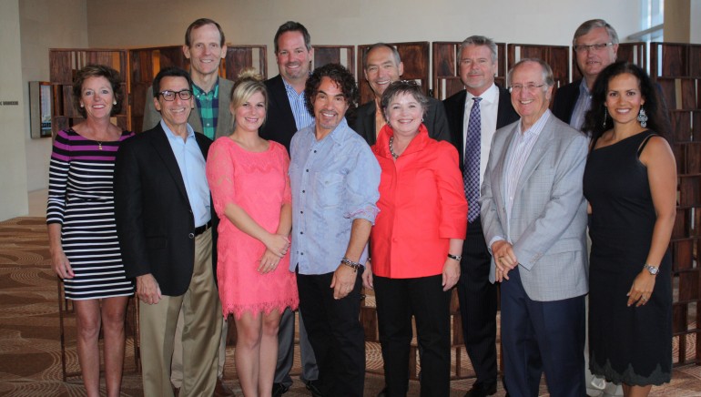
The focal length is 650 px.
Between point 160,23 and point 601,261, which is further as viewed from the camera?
point 160,23

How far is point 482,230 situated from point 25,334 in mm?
3835

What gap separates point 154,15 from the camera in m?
14.8

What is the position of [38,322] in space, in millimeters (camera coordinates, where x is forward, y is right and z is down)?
(5508, -2661, 1060)

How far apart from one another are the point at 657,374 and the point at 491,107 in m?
1.56

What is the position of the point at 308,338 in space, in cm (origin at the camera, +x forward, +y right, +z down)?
(350, -23, 76)

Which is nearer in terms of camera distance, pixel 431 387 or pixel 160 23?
pixel 431 387

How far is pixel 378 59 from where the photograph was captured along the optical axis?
11.5ft

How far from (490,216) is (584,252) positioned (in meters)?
0.46

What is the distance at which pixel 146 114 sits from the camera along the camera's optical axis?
11.7ft

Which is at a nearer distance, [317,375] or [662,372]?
[662,372]

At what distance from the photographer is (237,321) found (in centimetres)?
307

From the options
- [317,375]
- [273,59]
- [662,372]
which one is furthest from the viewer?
[273,59]

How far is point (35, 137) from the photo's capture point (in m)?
14.0

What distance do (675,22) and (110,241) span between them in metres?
8.09

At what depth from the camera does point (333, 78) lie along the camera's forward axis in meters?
3.00

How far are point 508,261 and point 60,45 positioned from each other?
46.9 feet

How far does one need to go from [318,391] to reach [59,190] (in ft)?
5.85

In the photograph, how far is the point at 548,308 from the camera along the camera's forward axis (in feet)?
9.59

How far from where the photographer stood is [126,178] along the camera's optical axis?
2973mm

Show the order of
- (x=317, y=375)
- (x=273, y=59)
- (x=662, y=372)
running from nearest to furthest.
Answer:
(x=662, y=372), (x=317, y=375), (x=273, y=59)

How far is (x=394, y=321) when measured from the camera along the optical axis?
311 cm

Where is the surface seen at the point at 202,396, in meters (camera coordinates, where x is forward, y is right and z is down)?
(3.32, -0.76, 1.02)
